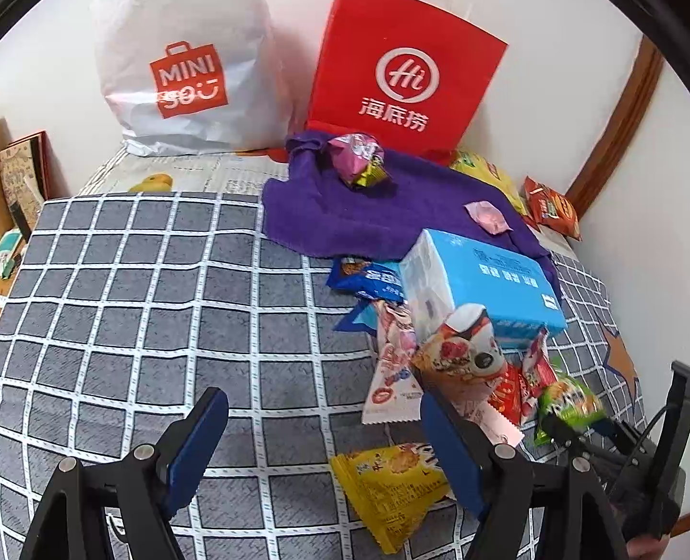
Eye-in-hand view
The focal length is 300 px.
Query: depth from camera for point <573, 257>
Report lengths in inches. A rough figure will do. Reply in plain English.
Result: Looks like 19 inches.
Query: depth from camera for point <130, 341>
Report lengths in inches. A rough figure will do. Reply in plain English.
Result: Approximately 6 inches.
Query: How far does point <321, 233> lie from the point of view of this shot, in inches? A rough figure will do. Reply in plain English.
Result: 9 inches, roughly.
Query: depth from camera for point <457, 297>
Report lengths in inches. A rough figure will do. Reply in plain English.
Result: Estimated at 8 inches.
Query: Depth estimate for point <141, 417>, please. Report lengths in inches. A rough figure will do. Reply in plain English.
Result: Estimated at 5 inches.
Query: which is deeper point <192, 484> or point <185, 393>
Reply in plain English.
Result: Point <185, 393>.
